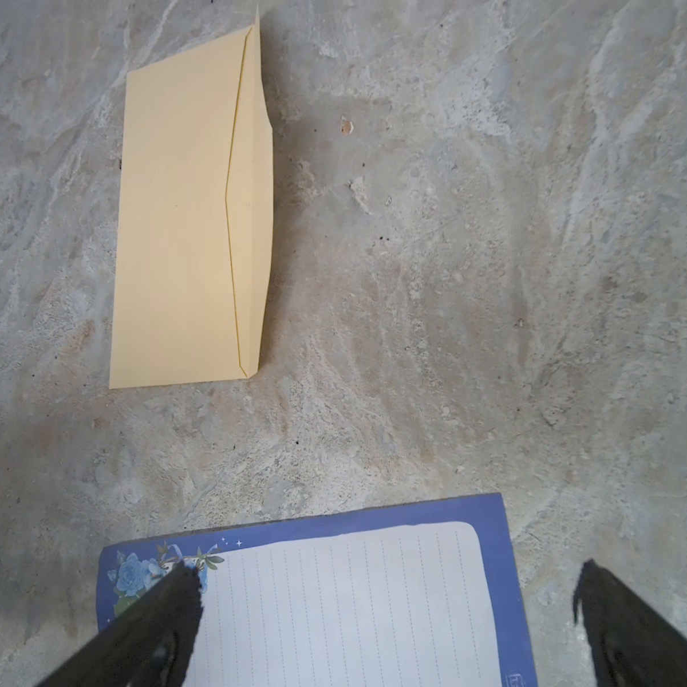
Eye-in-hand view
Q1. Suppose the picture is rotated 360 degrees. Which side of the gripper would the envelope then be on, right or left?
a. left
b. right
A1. a.

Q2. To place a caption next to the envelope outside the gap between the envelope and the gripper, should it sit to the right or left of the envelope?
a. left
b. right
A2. a.

